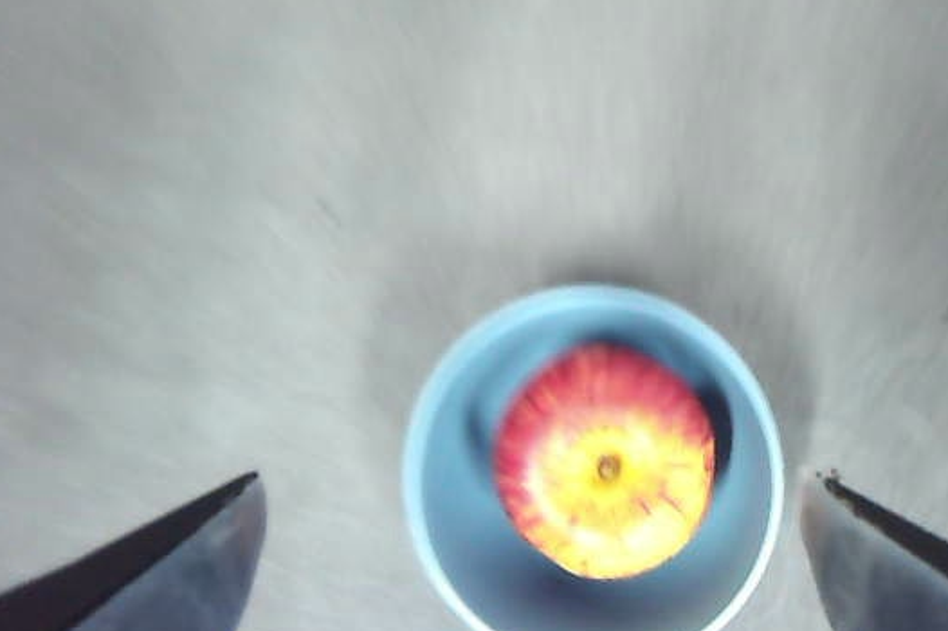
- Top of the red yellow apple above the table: 6.2 cm
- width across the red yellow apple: 7.6 cm
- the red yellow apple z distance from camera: 27.2 cm
